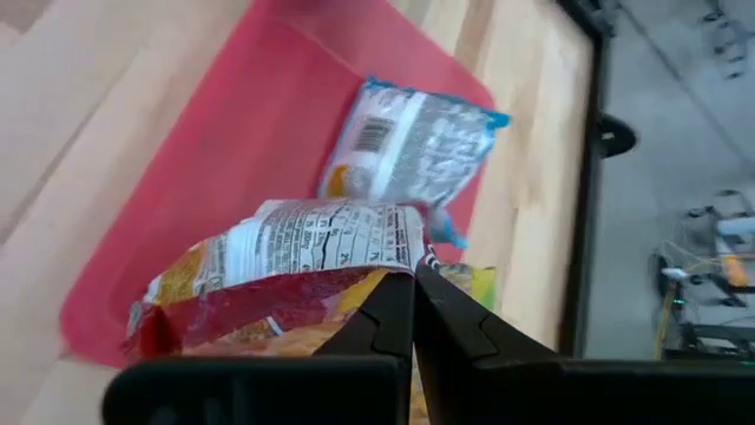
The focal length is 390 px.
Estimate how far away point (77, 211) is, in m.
0.205
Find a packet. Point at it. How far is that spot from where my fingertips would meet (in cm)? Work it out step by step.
Where the fingertips would meet: pixel (414, 280), depth ≈ 10.9 cm
Packet: pixel (418, 135), depth ≈ 26.1 cm
Ahead = object depth − fingertip depth = 26.1 − 10.9 = 15.2 cm
Right of the fingertips ≈ 1.7 cm
Down from the fingertips ≈ -7.2 cm
Distance = √(ahead² + right² + down²) = √(15.2² + 1.7² + (-7.2)²) = 16.9 cm
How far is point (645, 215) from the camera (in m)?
2.575
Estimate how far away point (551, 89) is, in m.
0.484
